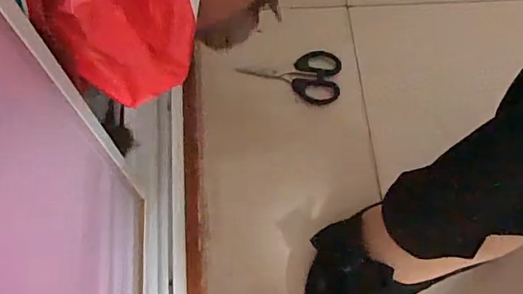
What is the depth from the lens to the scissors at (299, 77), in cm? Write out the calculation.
Edges: (240, 73), (330, 52)
Actual size across the line of sight ≈ 10.6 cm
Size in pixels = √((330 - 240)² + (73 - 52)²) = 92 px
Focal length ≈ 470 px
Distance = focal length · actual size / size in pixels = 470 · 10.6 / 92 = 54.2 cm
